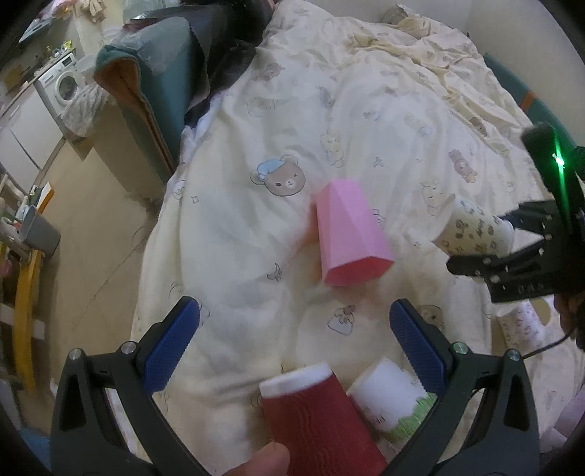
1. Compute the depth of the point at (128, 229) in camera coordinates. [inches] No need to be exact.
About 30 in from the camera.
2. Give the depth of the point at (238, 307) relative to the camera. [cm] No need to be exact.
Around 17 cm.
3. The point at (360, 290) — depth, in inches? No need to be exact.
About 8 in.
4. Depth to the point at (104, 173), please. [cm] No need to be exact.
I'd estimate 90 cm.
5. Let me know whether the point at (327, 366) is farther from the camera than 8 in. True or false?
false
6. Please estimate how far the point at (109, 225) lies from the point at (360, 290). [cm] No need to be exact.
That's roughly 106 cm.
